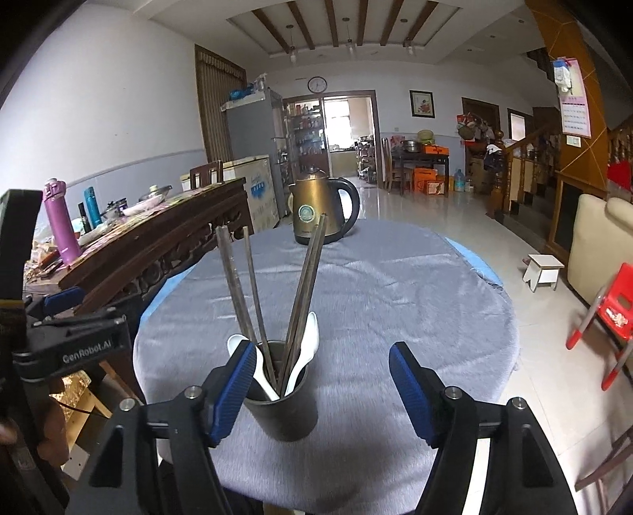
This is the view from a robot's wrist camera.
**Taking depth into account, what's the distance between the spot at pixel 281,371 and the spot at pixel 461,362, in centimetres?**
25.7 cm

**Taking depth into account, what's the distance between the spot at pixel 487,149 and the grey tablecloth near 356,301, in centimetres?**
306.6 cm

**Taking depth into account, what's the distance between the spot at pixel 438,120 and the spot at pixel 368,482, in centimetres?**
528.3 cm

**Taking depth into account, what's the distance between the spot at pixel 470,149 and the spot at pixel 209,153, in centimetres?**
468.6 cm

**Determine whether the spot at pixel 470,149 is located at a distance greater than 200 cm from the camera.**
Yes

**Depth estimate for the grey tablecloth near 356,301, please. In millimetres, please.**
461 mm

